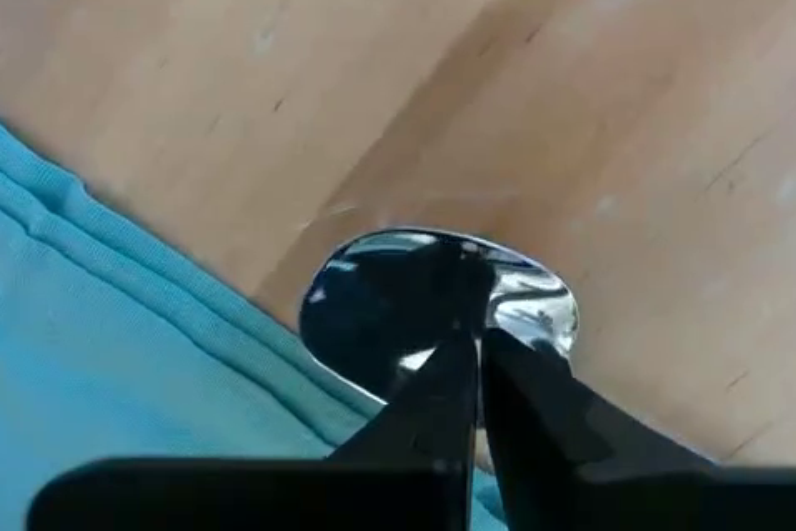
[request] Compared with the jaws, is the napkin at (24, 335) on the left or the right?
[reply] Left
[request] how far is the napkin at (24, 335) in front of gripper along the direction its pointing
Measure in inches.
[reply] About 0.4 inches
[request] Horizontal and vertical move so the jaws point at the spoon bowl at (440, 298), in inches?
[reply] 0.2 inches left / 0.4 inches up
